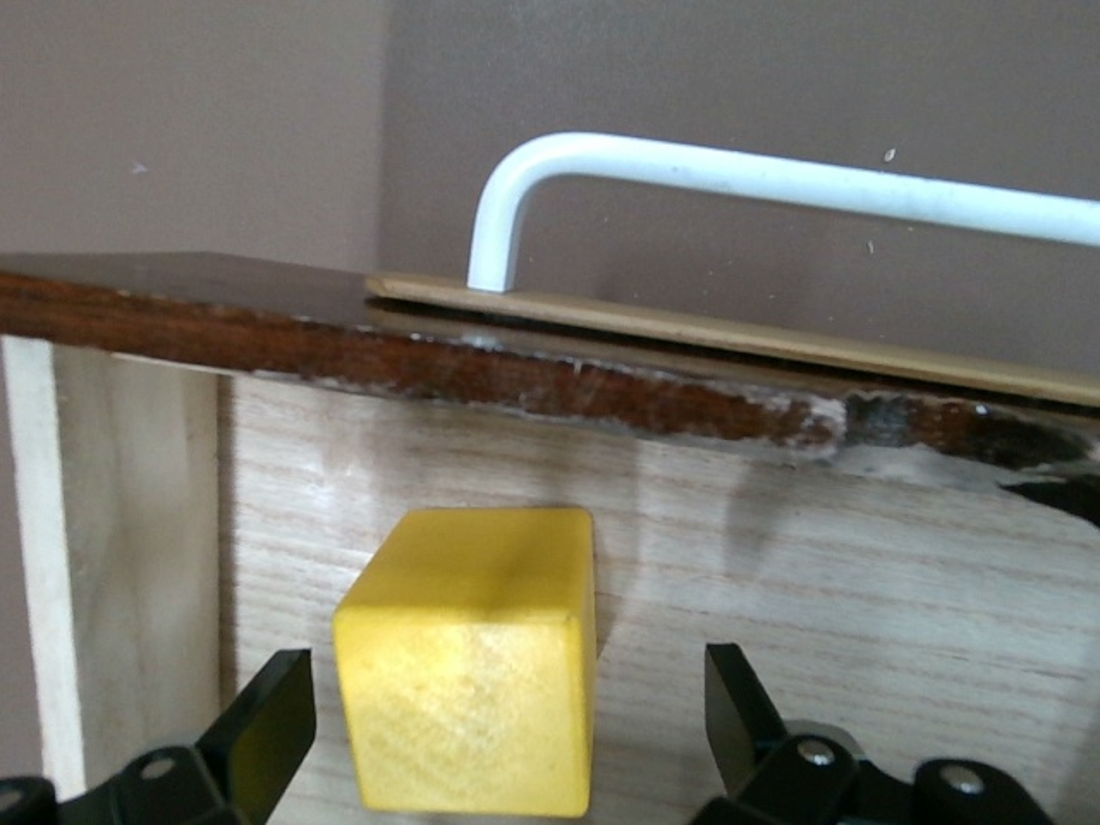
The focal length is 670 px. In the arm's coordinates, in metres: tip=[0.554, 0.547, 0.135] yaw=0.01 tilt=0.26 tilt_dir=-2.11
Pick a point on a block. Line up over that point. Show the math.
Block: pixel (470, 683)
Spot straight below the gripper: (510, 657)
Error right in the image ≈ -0.003 m
Error up in the image ≈ 0.015 m, after correcting for the viewing angle (in raw pixels, the point is below the landing spot)
Image right, in the arm's axes = (cos(yaw), sin(yaw)) = (cos(0.01), sin(0.01)) = (1.000, 0.010)
Image up, in the arm's axes = (-sin(yaw), cos(yaw)) = (-0.010, 1.000)
Move = error right × image right + error up × image up = -0.003 × (1.000, 0.010) + 0.015 × (-0.010, 1.000) = (-0.003, 0.015) m
Goal = tip + move = (0.554, 0.547) + (-0.003, 0.015) = (0.551, 0.562) m
Length of the move = √((-0.003)² + 0.015²) = 0.015 m
Lined up already (within 0.02 m)? 0.015 < 0.02, so yes
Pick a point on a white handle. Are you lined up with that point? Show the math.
White handle: pixel (757, 181)
Spot straight below the gripper: (510, 657)
Error right in the image ≈ 0.048 m
Error up in the image ≈ 0.111 m
Image right, in the arm's axes = (cos(yaw), sin(yaw)) = (cos(0.01), sin(0.01)) = (1.000, 0.010)
Image up, in the arm's axes = (-sin(yaw), cos(yaw)) = (-0.010, 1.000)
Move = error right × image right + error up × image up = 0.048 × (1.000, 0.010) + 0.111 × (-0.010, 1.000) = (0.047, 0.111) m
Goal = tip + move = (0.554, 0.547) + (0.047, 0.111) = (0.601, 0.658) m
Length of the move = √(0.047² + 0.111²) = 0.121 m
Lined up (within 0.02 m)? 0.121 ≥ 0.02, so no
